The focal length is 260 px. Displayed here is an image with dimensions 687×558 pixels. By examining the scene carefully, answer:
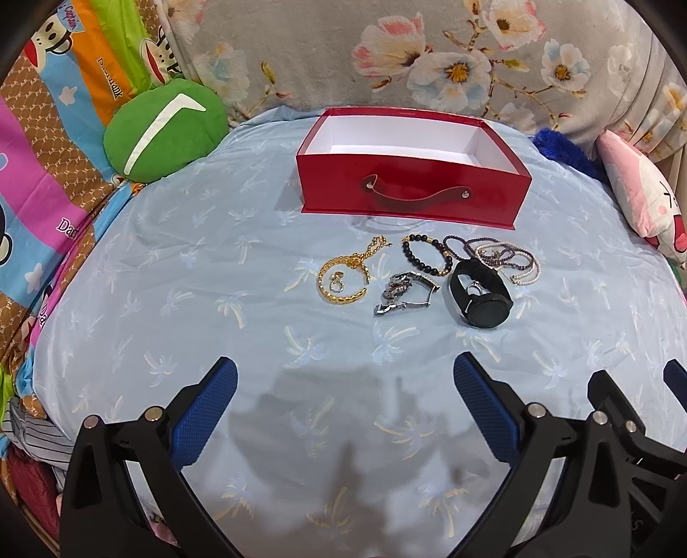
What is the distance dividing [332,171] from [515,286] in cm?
27.1

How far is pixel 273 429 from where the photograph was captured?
0.196 metres

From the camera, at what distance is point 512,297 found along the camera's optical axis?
10.40 inches

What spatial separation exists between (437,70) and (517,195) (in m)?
0.425

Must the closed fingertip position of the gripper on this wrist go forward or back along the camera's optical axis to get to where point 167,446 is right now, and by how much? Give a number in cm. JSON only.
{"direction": "back", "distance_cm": 7.7}

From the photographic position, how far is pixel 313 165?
0.316m

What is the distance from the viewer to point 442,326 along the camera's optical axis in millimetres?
250

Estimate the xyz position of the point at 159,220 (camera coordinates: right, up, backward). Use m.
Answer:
(-0.347, 0.111, -0.403)

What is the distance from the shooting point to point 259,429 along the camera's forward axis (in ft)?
0.644

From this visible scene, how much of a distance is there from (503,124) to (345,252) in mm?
596

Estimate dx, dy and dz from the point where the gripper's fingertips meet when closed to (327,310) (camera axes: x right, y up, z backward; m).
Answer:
(-0.015, 0.002, -0.139)

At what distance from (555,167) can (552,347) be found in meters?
0.522

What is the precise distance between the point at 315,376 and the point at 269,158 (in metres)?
0.468

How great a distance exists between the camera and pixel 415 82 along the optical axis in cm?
51.0

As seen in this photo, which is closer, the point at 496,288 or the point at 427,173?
the point at 496,288

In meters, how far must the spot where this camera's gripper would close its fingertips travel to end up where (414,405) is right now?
0.122

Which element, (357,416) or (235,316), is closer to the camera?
(357,416)

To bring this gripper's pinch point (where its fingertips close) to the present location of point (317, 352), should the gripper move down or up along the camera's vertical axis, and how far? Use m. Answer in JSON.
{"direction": "down", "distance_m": 0.035}

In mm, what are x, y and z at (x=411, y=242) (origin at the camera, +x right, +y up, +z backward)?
(88, 47, -327)

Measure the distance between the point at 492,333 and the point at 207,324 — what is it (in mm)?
308

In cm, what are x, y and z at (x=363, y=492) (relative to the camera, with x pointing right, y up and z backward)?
(1.6, -17.0, -15.9)

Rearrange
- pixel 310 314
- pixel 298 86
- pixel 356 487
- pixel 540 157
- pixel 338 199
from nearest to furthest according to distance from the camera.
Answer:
pixel 356 487, pixel 310 314, pixel 338 199, pixel 540 157, pixel 298 86

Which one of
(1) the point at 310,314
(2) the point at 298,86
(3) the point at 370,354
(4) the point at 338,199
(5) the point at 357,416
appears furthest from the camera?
(2) the point at 298,86

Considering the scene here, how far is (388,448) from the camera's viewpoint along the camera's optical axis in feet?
0.599

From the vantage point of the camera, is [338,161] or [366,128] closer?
[338,161]

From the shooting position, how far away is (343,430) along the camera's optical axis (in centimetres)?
19.5

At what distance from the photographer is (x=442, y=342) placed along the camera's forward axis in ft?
0.785
